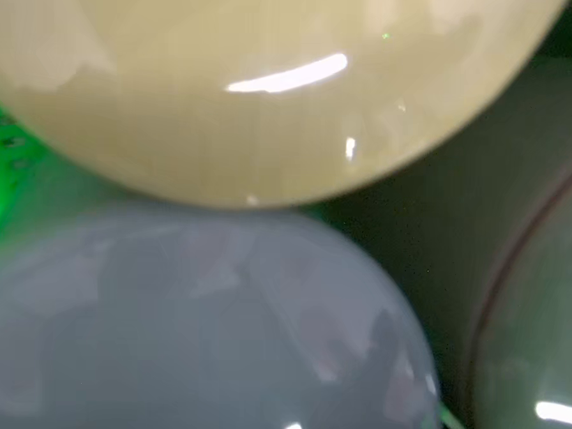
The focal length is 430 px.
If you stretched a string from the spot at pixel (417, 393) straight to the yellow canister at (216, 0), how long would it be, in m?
Around 0.06m, point to point.
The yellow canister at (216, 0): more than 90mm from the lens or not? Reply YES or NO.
NO
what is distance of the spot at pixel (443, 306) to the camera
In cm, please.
Close to 8cm.
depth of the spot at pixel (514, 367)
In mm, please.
I'd say 77mm.
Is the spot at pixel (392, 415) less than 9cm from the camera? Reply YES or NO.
YES
